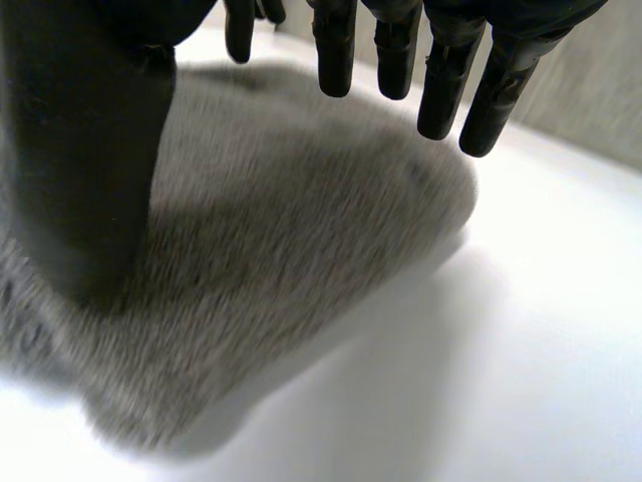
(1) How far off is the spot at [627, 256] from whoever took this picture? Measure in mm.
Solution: About 372 mm
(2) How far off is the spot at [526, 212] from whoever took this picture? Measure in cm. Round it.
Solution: About 40 cm
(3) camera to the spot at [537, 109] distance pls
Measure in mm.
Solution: About 576 mm
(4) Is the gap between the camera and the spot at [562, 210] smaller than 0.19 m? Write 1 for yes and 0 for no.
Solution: 0
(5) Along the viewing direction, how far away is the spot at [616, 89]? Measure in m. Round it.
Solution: About 0.51 m
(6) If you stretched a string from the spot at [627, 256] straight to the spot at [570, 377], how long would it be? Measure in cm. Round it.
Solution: About 17 cm
